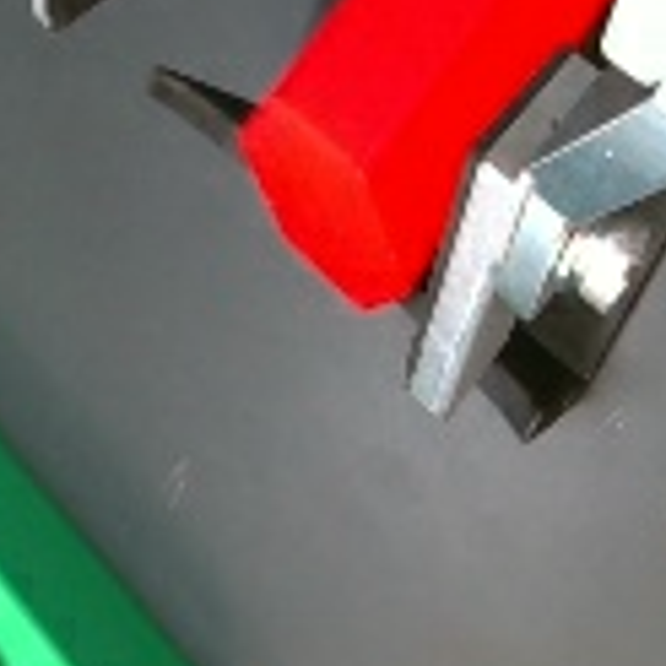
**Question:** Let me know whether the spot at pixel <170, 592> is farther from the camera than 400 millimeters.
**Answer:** No.

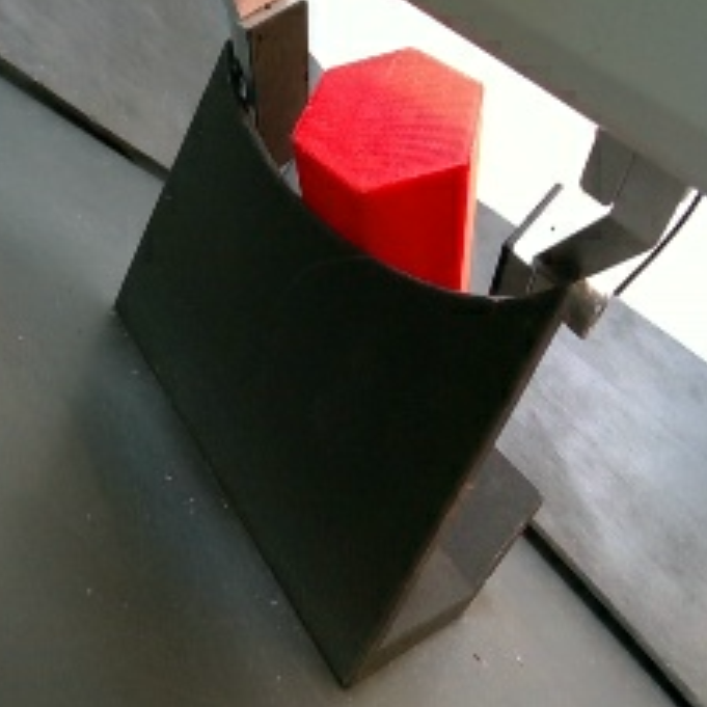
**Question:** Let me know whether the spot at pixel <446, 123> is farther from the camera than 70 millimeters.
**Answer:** Yes.

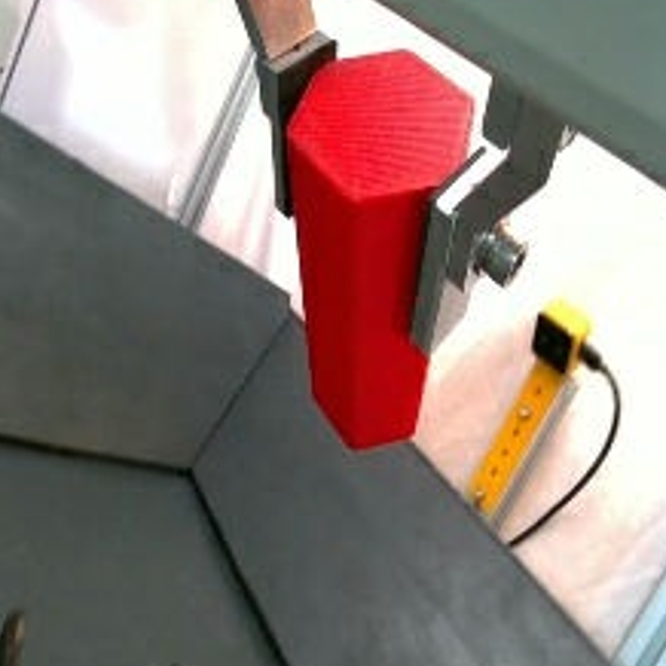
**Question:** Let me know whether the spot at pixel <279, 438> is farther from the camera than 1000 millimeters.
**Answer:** No.

